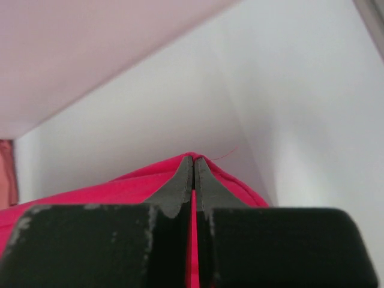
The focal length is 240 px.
- How far away does the surface at (249, 97) sit from the point where this was shot? Measure in centimetres.
- I'd say 39.2 cm.
- What's the depth to the surface at (50, 101)? Measure in centimetres.
- Approximately 47.2 cm.
- the surface at (113, 29) further than 53 cm from cam
Reply YES or NO.
- NO
- Could you estimate how far the surface at (28, 14) is from the camera? Measure in centimetres.
- Looks like 29.3 cm.
